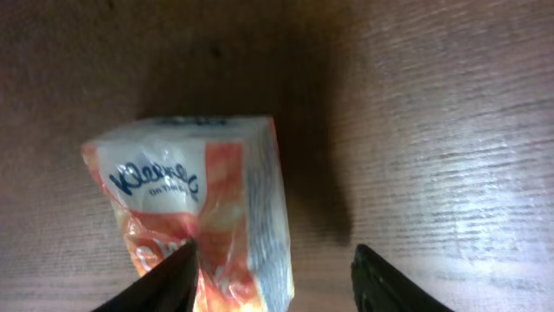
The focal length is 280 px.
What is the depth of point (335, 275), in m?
0.111
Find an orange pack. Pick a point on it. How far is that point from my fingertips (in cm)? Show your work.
Where the fingertips would meet: pixel (273, 258), depth: about 9.5 cm
Orange pack: pixel (185, 172), depth: about 7.4 cm
Forward = object depth - fingertip depth = 7.4 - 9.5 = -2.1 cm
Right of the fingertips: about -2.3 cm
Down from the fingertips: about -3.0 cm
Straight-line distance = sqrt(forward^2 + right^2 + down^2) = sqrt((-2.1)^2 + (-2.3)^2 + (-3.0)^2) = 4.3 cm
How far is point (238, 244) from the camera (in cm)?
8.1
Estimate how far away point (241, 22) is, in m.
0.079
